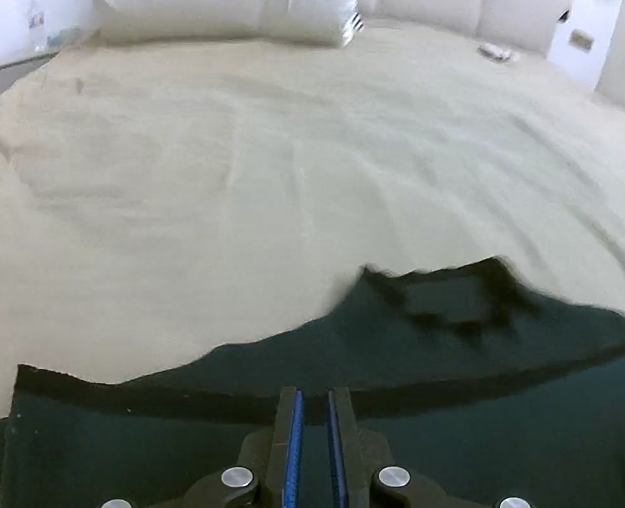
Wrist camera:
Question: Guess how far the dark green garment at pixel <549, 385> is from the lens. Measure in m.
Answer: Estimated at 0.198m.

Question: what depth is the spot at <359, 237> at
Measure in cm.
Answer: Close to 29.8cm.

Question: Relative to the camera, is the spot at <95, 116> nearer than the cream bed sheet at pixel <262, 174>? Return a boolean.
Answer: false

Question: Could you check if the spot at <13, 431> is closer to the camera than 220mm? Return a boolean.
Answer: true

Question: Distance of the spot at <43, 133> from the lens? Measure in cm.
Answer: Maybe 40.0cm.

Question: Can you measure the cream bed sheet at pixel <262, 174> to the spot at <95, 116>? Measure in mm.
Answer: Estimated: 276mm.

